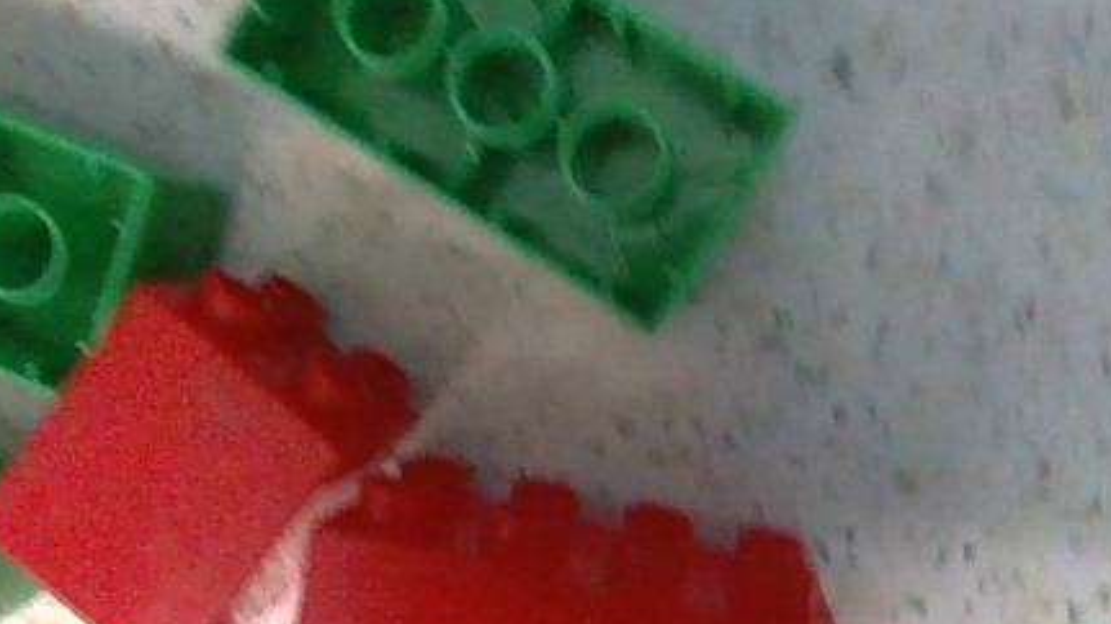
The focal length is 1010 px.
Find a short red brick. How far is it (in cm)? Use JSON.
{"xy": [181, 465], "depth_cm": 11.9}
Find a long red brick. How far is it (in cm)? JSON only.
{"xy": [568, 620], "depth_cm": 11.8}
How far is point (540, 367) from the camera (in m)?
0.145
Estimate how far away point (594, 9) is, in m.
0.125
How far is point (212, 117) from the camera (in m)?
0.145
